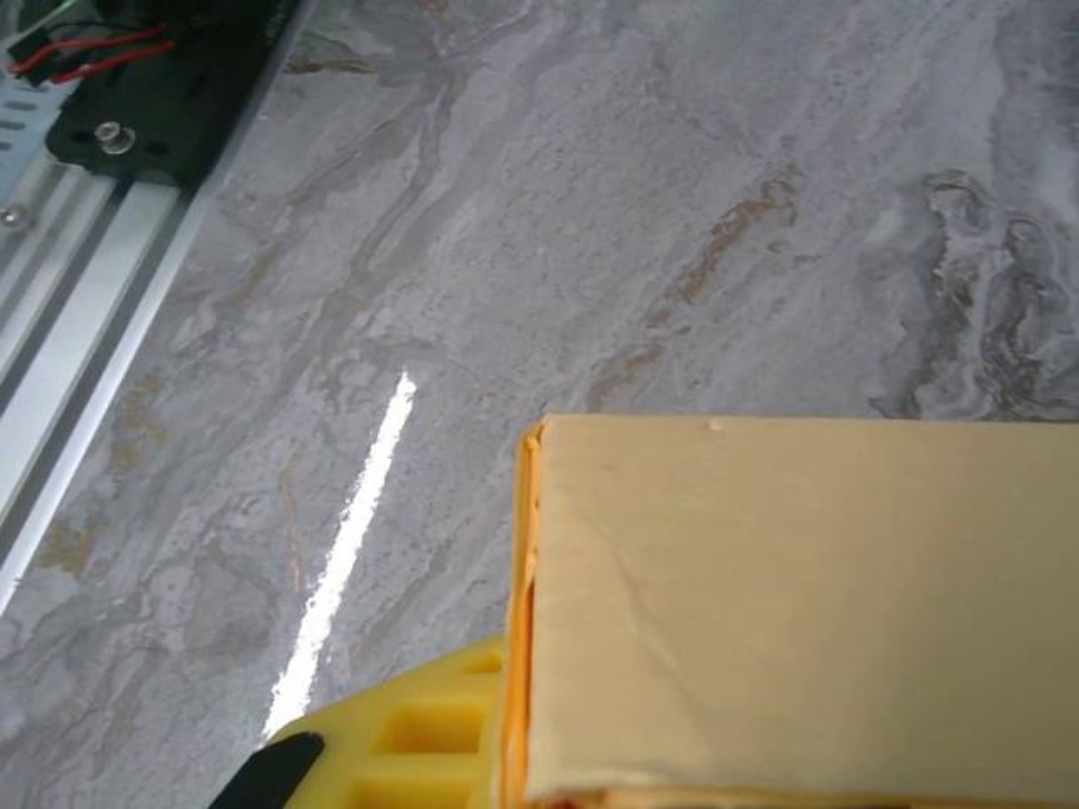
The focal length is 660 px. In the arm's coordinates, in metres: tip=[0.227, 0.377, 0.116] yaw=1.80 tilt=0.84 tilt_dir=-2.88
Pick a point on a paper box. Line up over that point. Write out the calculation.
Paper box: pixel (793, 607)
Where the gripper would land: (549, 654)
Offset right in the image ~ 0.021 m
Offset up in the image ~ 0.001 m
Image right, in the arm's axes = (cos(yaw), sin(yaw)) = (cos(1.80), sin(1.80)) = (-0.227, 0.974)
Image up, in the arm's axes = (-sin(yaw), cos(yaw)) = (-0.974, -0.227)
Move = offset right * image right + offset up * image up = 0.021 * (-0.227, 0.974) + 0.001 * (-0.974, -0.227) = (-0.006, 0.020) m
New position = tip + move = (0.227, 0.377) + (-0.006, 0.020) = (0.221, 0.397) m
Length of the move = sqrt((-0.006)**2 + 0.020**2) = 0.021 m
Lined up already (within 0.02 m)? 0.021 >= 0.02, so no
